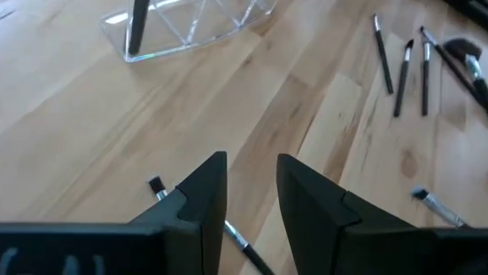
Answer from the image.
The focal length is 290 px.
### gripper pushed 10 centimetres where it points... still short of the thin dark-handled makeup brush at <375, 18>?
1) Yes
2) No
1)

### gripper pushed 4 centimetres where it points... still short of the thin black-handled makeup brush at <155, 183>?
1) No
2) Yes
2)

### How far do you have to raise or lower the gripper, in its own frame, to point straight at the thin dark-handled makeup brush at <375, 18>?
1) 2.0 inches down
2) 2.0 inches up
2)

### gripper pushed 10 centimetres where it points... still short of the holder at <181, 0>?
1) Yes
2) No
1)

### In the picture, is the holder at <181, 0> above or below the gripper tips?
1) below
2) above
2)

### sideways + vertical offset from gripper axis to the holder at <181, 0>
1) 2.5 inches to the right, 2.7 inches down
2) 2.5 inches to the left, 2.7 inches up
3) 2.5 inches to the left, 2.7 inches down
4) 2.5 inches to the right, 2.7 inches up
2)

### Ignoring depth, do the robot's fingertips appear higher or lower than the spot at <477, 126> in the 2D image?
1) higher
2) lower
2)

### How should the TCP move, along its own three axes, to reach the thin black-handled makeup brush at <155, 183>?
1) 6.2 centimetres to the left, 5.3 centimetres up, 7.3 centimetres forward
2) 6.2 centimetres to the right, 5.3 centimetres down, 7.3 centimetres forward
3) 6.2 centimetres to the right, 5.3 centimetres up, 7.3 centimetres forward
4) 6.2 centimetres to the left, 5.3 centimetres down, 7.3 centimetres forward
4)

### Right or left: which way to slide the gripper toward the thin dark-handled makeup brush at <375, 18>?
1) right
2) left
1)

